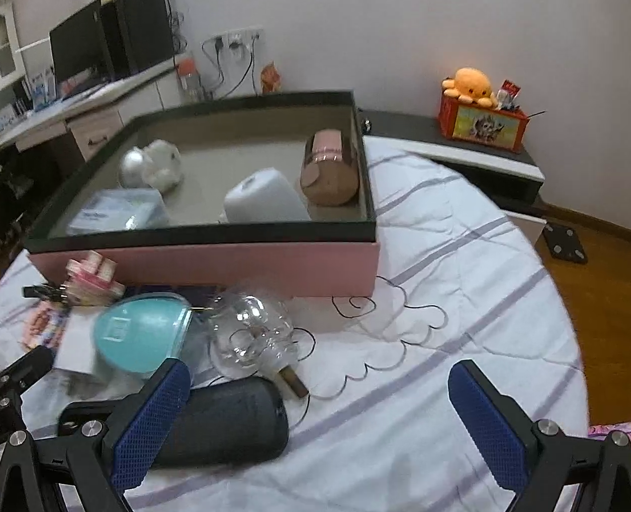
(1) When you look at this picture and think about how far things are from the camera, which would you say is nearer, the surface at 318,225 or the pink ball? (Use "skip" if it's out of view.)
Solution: skip
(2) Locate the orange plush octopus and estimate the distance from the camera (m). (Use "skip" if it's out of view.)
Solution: 471,85, 0.872 metres
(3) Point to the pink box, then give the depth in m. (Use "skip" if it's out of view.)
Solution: 222,265, 0.179 metres
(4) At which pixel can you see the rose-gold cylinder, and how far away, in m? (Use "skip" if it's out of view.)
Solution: 329,172, 0.228 metres
